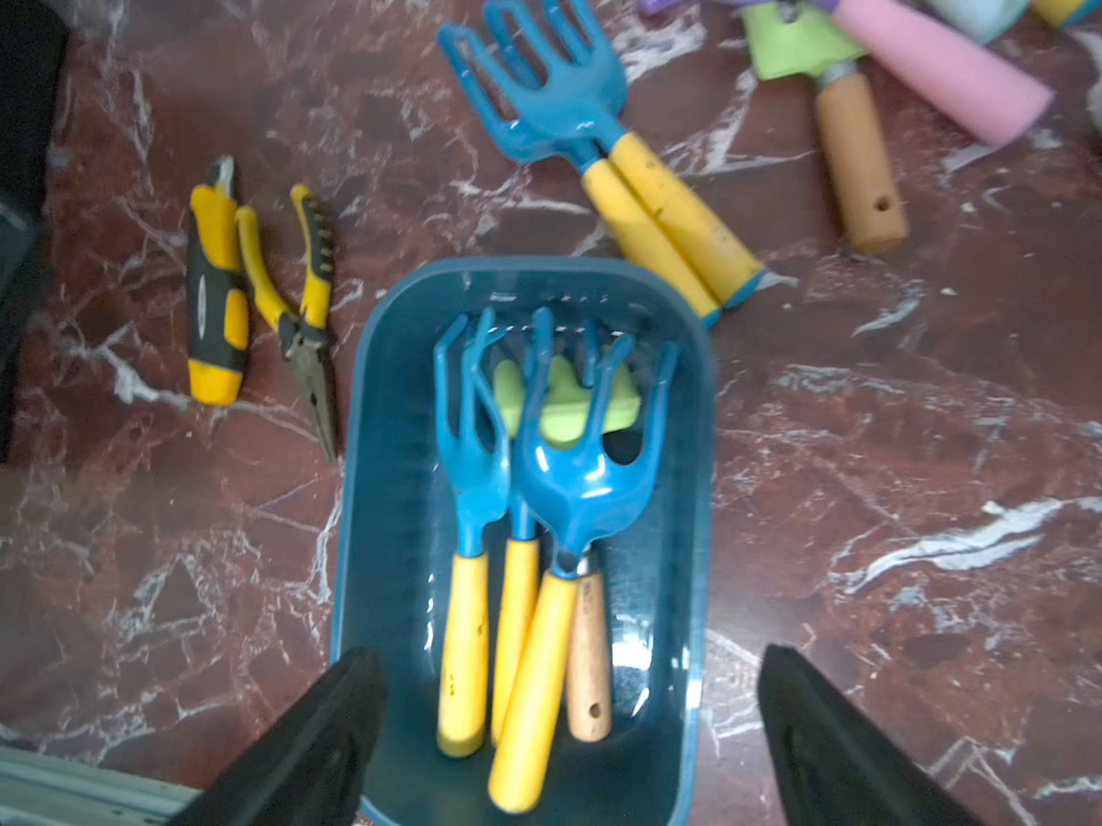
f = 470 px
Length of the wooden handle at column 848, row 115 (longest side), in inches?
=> 3.3 inches
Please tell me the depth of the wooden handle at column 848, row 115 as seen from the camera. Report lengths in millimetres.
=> 226 millimetres
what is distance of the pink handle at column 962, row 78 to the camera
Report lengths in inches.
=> 8.6 inches
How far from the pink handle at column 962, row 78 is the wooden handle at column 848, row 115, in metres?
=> 0.051 metres
